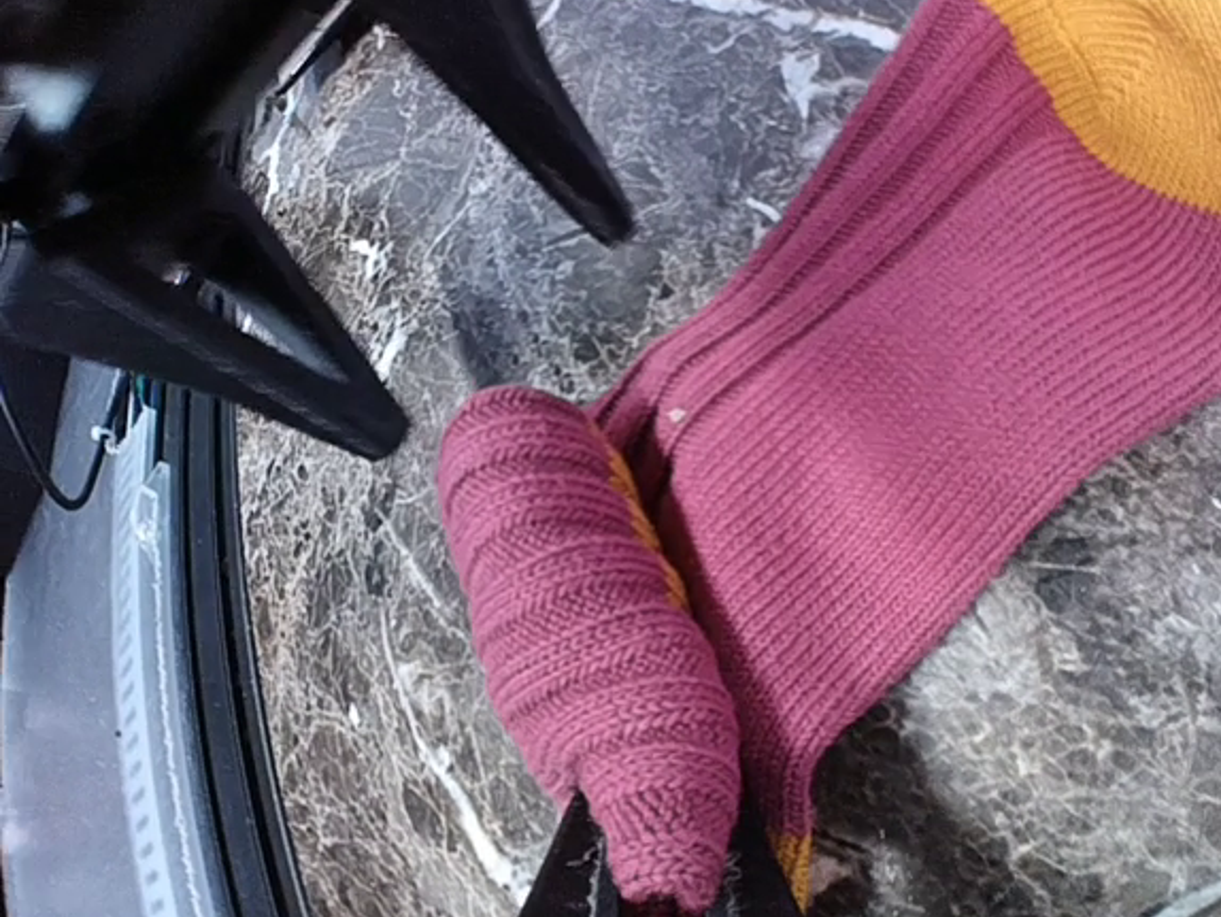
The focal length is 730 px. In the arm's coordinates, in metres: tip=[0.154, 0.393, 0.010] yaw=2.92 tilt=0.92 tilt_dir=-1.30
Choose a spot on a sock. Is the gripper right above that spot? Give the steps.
Sock: pixel (1056, 235)
Going straight down, the gripper lands at: (663, 807)
Offset right in the image ≈ 0.063 m
Offset up in the image ≈ 0.075 m
Image right, in the arm's axes = (cos(yaw), sin(yaw)) = (cos(2.92), sin(2.92)) = (-0.976, 0.220)
Image up, in the arm's axes = (-sin(yaw), cos(yaw)) = (-0.220, -0.976)
Move = offset right * image right + offset up * image up = 0.063 * (-0.976, 0.220) + 0.075 * (-0.220, -0.976) = (-0.078, -0.059) m
New position = tip + move = (0.154, 0.393) + (-0.078, -0.059) = (0.076, 0.334) m
Length of the move = sqrt((-0.078)^2 + (-0.059)^2) = 0.098 m
Lined up (within 0.02 m)? 0.098 >= 0.02, so no
